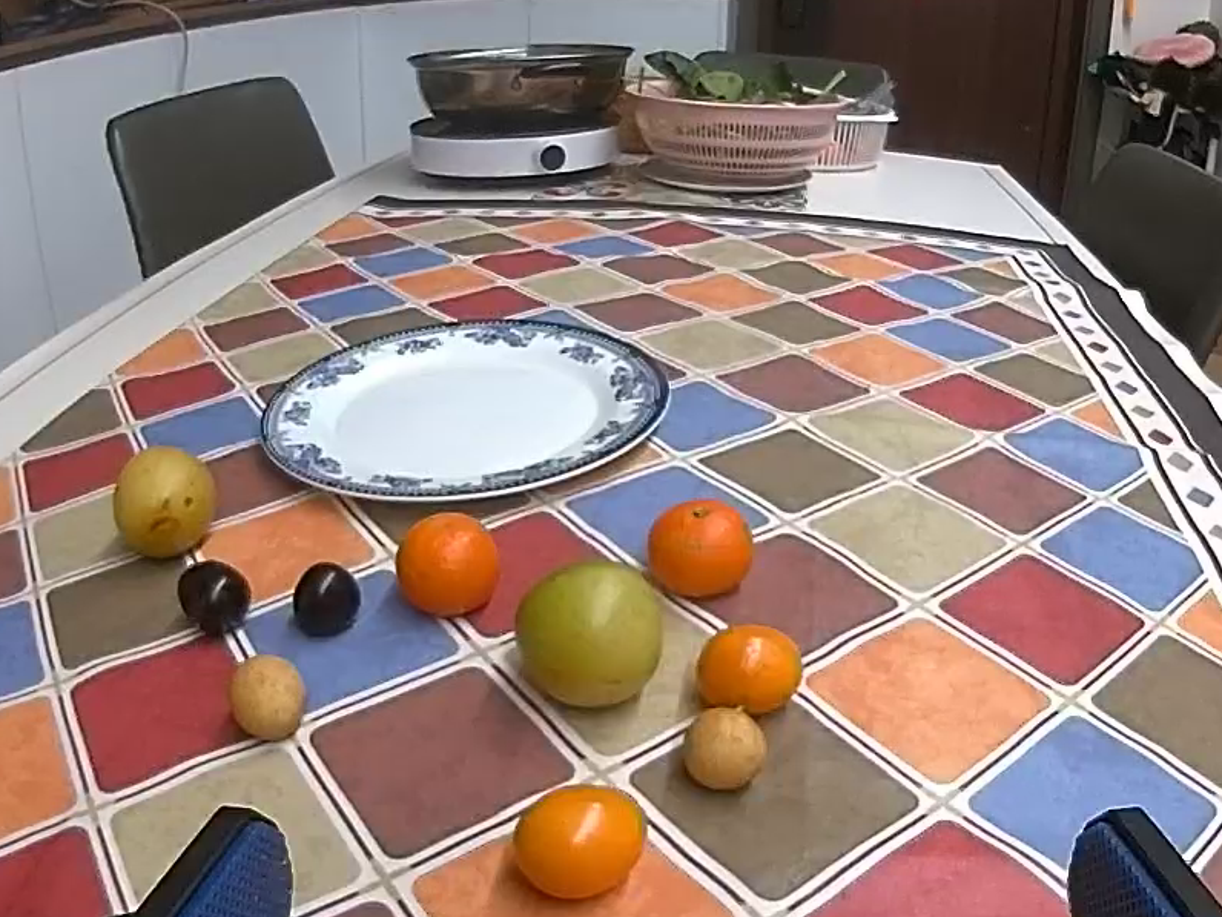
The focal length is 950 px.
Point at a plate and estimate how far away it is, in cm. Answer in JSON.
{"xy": [475, 407], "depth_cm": 50.1}
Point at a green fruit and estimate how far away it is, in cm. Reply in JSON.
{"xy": [593, 636], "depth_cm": 29.2}
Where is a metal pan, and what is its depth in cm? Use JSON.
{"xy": [551, 80], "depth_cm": 91.2}
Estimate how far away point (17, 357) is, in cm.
108.7
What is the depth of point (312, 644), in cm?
33.7
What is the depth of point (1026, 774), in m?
0.292
